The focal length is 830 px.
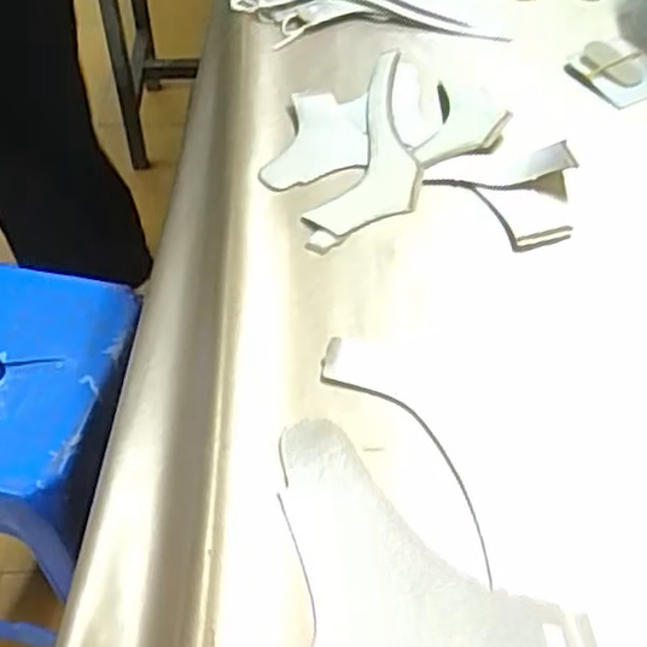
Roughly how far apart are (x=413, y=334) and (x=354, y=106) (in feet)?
0.588

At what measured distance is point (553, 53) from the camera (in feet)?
1.963

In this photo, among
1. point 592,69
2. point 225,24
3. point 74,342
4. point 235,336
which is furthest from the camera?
point 74,342

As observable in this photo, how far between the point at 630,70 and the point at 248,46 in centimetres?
25.9

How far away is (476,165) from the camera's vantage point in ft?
1.719

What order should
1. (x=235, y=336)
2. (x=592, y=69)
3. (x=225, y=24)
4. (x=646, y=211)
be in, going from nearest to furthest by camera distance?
(x=235, y=336)
(x=646, y=211)
(x=592, y=69)
(x=225, y=24)

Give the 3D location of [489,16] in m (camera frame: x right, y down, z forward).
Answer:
(0.118, -0.220, 0.627)

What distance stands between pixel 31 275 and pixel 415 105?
0.456 m

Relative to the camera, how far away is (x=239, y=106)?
1.864 feet

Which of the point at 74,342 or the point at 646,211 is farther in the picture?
the point at 74,342

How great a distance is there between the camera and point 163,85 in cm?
152.0

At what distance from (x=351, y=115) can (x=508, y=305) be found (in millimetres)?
173

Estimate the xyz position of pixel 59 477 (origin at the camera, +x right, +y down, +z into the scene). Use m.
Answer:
(-0.224, 0.130, 0.686)

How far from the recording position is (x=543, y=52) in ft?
1.960

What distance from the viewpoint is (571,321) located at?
0.459 metres

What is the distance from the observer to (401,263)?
0.484 meters

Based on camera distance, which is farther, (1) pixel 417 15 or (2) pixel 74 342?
(2) pixel 74 342

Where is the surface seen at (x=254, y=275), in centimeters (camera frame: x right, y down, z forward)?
(-4.0, -2.7, 47.7)

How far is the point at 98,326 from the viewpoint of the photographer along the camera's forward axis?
78.3 centimetres

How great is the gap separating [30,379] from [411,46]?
0.445 metres

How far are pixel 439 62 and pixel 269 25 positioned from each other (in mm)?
128

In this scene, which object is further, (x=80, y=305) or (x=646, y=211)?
(x=80, y=305)

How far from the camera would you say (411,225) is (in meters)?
0.501
